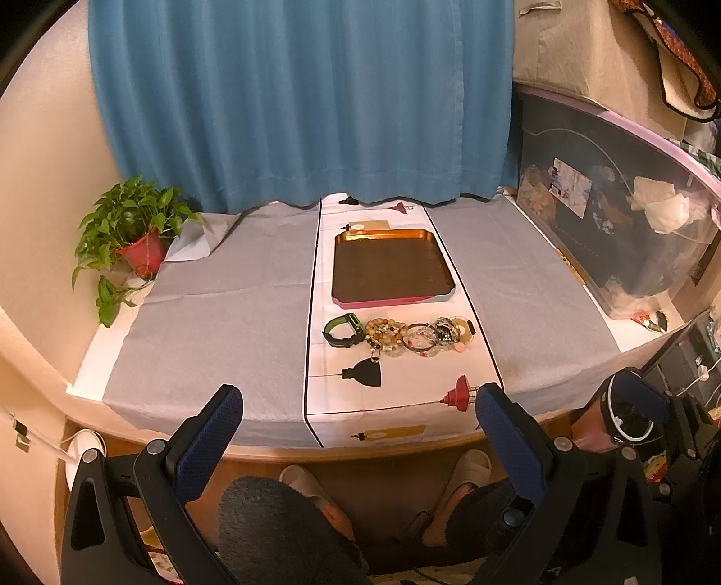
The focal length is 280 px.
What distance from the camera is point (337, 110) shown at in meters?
0.638

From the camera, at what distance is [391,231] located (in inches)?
27.73

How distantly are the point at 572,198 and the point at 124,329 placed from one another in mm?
1223

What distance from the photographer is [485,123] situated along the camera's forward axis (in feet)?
2.036

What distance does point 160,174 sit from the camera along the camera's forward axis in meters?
0.631

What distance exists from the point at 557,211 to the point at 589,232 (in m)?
0.141

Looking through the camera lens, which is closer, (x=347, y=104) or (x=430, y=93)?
(x=430, y=93)

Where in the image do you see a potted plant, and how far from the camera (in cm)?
(134, 234), 57.0 cm

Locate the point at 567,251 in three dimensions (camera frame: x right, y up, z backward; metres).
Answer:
(0.575, 0.150, -0.594)

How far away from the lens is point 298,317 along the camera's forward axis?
53.6 cm

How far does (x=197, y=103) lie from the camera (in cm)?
53.0

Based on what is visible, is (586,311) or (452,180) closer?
(586,311)

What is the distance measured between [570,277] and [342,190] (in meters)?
0.723

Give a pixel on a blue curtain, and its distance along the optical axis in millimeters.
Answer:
(306, 99), 593 millimeters

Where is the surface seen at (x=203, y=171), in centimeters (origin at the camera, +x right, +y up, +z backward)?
(-46.9, 40.7, -67.5)

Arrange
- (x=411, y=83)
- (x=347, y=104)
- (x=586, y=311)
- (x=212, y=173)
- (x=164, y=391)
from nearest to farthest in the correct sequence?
(x=164, y=391) < (x=586, y=311) < (x=411, y=83) < (x=347, y=104) < (x=212, y=173)

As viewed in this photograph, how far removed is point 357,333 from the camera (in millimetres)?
481

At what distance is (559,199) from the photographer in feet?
1.876

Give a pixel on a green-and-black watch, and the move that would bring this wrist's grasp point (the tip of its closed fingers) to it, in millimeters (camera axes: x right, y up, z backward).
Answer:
(343, 330), offset (-26, -11, -374)

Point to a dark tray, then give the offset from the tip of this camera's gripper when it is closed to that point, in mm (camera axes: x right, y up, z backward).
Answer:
(392, 269), offset (76, 115, -483)

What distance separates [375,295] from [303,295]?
149 millimetres

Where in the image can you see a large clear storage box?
[631,211]
